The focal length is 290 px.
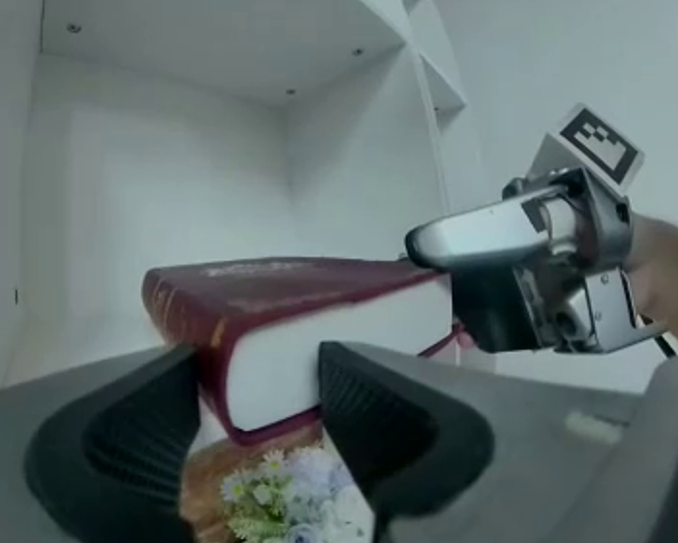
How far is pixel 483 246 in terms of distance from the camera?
14.7 cm

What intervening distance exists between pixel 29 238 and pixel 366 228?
0.40 metres

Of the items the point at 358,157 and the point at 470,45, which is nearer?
the point at 358,157

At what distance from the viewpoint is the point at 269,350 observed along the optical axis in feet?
0.32

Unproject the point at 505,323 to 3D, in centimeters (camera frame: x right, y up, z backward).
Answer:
(10.2, -3.5, -18.2)

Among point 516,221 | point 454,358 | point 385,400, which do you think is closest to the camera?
point 385,400

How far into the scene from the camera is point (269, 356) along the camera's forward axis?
0.10m

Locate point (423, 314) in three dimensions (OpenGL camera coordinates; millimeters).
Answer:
(40, -20, -143)

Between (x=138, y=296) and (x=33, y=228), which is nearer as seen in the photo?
(x=33, y=228)

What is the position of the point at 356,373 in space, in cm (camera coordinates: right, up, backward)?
(0.6, -3.0, -8.8)

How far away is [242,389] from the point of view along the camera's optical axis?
0.09m

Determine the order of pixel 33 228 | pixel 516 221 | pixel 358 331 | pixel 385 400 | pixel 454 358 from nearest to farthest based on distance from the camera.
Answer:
1. pixel 385 400
2. pixel 358 331
3. pixel 516 221
4. pixel 33 228
5. pixel 454 358

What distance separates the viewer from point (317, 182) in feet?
1.43

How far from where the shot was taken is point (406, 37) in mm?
306

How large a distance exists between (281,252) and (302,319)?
1.159 ft

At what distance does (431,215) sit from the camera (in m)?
0.35

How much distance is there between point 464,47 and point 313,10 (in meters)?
0.79

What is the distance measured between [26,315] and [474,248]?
0.36 meters

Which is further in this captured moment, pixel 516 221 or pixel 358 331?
pixel 516 221

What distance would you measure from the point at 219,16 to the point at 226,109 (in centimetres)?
16.5

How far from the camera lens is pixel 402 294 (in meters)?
0.13

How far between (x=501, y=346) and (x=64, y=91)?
17.90 inches

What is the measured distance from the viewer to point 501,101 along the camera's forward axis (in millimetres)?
735
